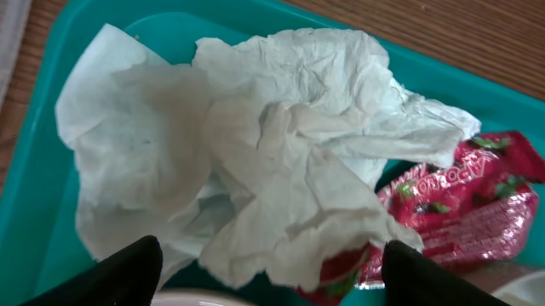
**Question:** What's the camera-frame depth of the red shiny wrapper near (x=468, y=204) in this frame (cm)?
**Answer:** 12.7cm.

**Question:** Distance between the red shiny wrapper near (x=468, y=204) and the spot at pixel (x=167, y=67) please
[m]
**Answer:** 0.152m.

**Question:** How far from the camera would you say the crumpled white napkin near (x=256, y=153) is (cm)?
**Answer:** 10.9cm.

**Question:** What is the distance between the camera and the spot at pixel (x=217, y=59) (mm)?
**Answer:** 123mm.

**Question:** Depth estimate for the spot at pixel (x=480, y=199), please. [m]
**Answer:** 0.126m.

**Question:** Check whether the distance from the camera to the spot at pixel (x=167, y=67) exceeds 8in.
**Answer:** No.

